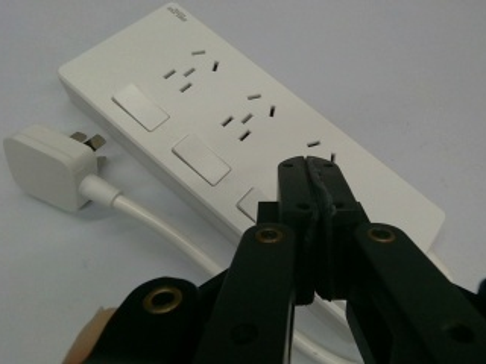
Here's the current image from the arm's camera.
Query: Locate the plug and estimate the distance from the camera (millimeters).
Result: (x=47, y=163), 146 mm
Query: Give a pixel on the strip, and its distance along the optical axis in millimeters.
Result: (x=211, y=114), 180 mm
